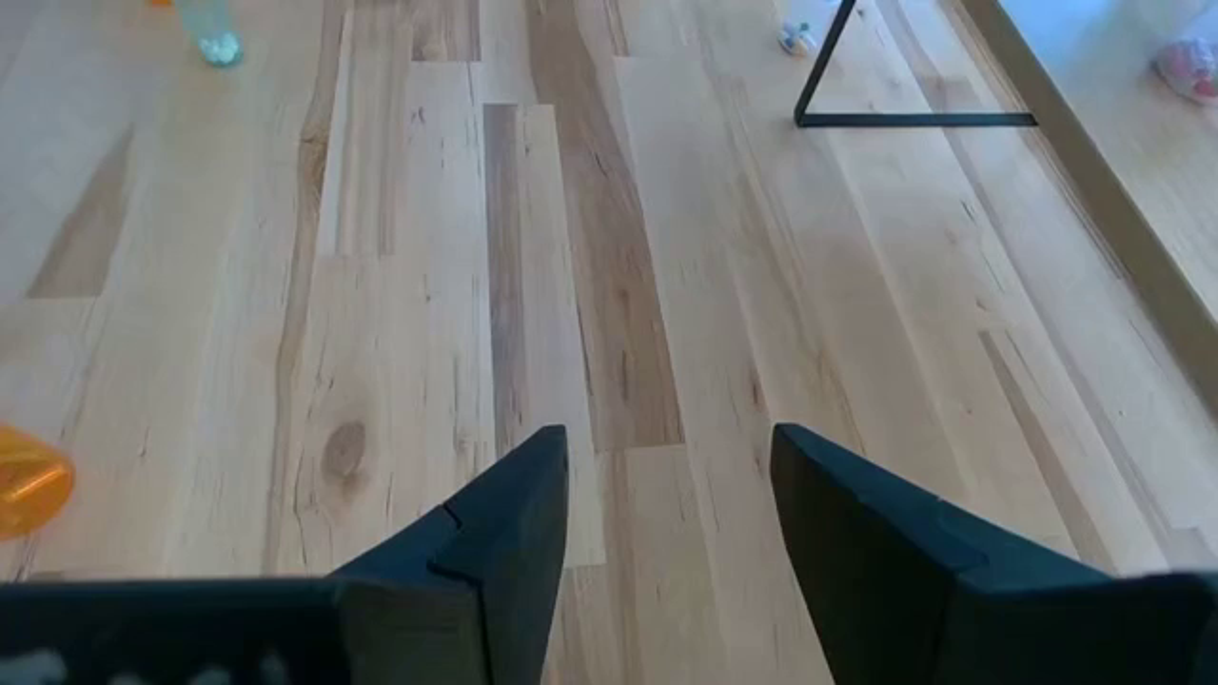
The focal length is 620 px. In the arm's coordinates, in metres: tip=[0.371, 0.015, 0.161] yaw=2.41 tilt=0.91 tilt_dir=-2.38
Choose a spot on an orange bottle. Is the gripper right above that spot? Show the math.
Orange bottle: pixel (35, 467)
Where the gripper would land: (604, 599)
Offset right in the picture ~ -0.225 m
Offset up in the picture ~ 0.041 m
Picture right, in the arm's axes = (cos(yaw), sin(yaw)) = (cos(2.41), sin(2.41)) = (-0.744, 0.668)
Picture up, in the arm's axes = (-sin(yaw), cos(yaw)) = (-0.668, -0.744)
Move = offset right * picture right + offset up * picture up = -0.225 * (-0.744, 0.668) + 0.041 * (-0.668, -0.744) = (0.140, -0.181) m
Goal = tip + move = (0.371, 0.015) + (0.140, -0.181) = (0.511, -0.166) m
Distance to move = sqrt(0.140**2 + (-0.181)**2) = 0.229 m
Lined up (within 0.02 m)? 0.229 >= 0.02, so no
